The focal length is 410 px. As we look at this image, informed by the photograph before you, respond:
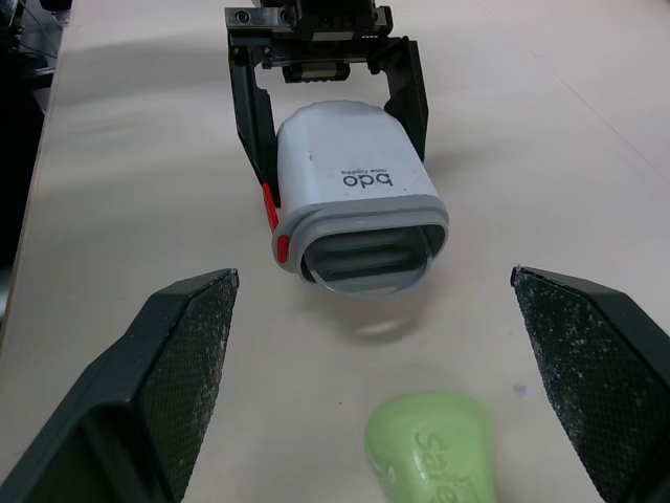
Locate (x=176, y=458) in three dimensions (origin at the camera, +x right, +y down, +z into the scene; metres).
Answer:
(-0.026, 0.034, 0.066)

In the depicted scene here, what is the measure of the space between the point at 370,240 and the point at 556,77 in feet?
1.037

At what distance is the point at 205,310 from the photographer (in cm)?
7.9

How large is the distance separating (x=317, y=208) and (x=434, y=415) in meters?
0.094

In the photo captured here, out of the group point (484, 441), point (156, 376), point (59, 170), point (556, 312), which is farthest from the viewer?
point (59, 170)

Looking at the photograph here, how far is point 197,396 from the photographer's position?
75mm

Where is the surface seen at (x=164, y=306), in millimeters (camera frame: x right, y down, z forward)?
(-30, 9, 71)

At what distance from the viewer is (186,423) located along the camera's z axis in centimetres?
7.0

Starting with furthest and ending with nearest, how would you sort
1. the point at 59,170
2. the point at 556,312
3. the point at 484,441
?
the point at 59,170, the point at 484,441, the point at 556,312

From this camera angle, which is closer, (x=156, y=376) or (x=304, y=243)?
(x=156, y=376)

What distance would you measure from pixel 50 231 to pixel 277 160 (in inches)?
6.60

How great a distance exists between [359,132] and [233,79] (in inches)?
2.48

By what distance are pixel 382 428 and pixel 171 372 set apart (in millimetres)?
120

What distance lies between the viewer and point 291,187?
16.4 cm

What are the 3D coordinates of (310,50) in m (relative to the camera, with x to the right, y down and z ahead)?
(-0.013, -0.097, 0.196)

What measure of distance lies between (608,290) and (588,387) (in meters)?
0.018

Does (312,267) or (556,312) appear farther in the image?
(312,267)

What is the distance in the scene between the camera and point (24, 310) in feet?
0.707

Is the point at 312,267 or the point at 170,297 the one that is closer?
the point at 170,297

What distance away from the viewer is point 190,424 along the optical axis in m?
0.071

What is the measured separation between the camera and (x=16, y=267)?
9.23 inches

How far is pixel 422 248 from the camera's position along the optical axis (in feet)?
0.548

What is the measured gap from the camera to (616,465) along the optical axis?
0.066m
